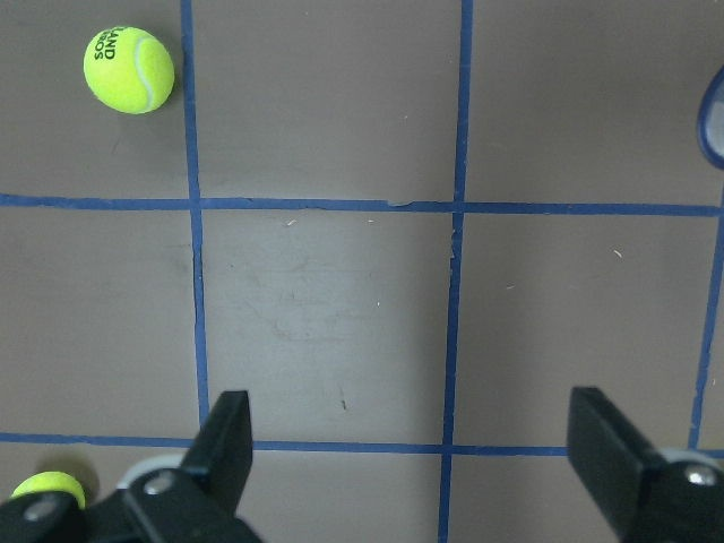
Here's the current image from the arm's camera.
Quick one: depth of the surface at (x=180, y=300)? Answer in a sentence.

From the look of it, the surface at (x=180, y=300) is 49.9 cm from the camera.

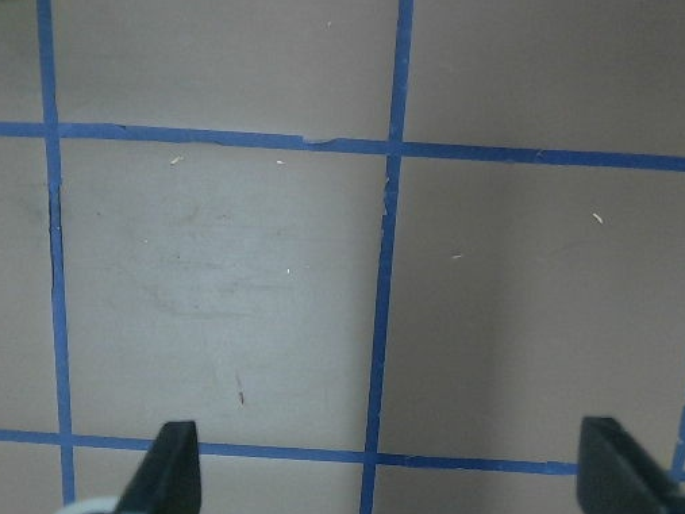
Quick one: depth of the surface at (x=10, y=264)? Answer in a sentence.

From the look of it, the surface at (x=10, y=264) is 46.3 cm from the camera.

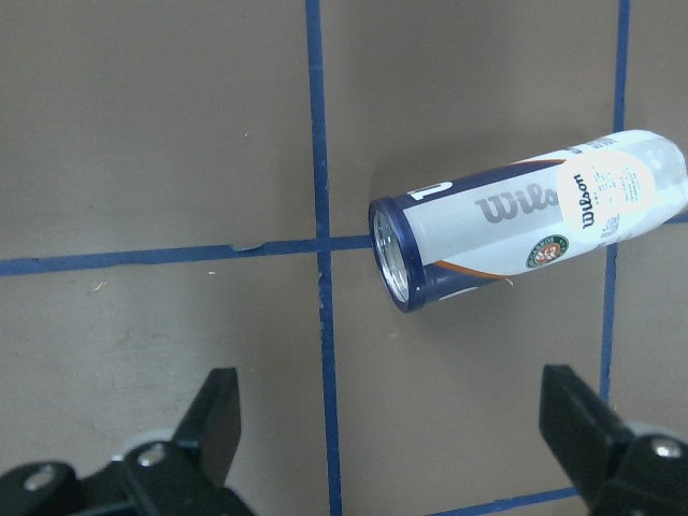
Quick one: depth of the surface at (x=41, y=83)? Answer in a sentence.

From the look of it, the surface at (x=41, y=83) is 31.0 cm from the camera.

